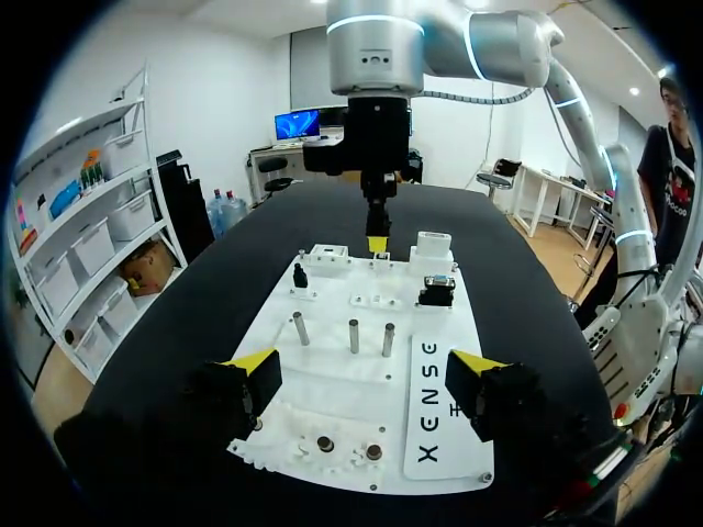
distance camera to point (344,385) - 18.3 cm.
point (312,103) depth from viewpoint - 253.7 cm.
distance from point (315,352) to point (312,103) - 336.2 cm.
point (428,361) range from camera - 20.1 cm.
farther item, point (515,215) vs point (232,334) - Point (515,215).
point (554,206) depth from viewpoint - 211.3 cm.
sensor-to-point (315,352) distance - 20.8 cm.
